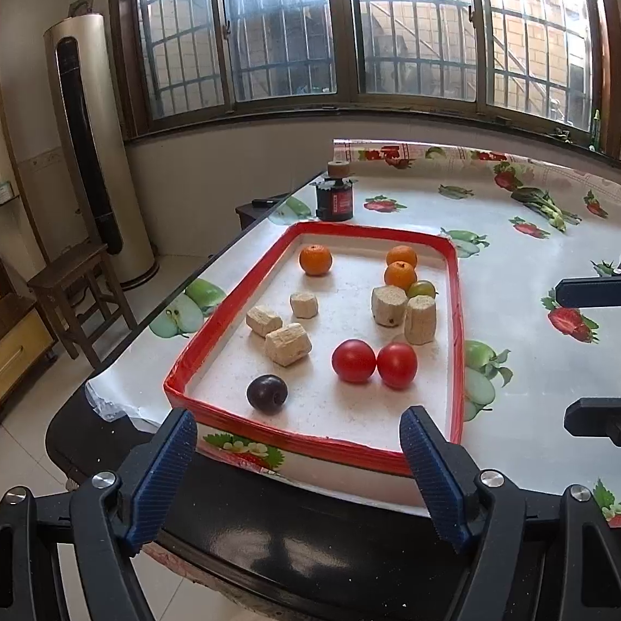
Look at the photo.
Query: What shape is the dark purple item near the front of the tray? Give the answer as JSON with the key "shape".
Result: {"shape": "round"}
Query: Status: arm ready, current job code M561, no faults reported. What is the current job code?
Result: The current job code is M561.
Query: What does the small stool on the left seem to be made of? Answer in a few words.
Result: Dark brown wood
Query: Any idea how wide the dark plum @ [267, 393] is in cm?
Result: 2.8 cm
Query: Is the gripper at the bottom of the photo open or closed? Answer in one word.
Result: Open
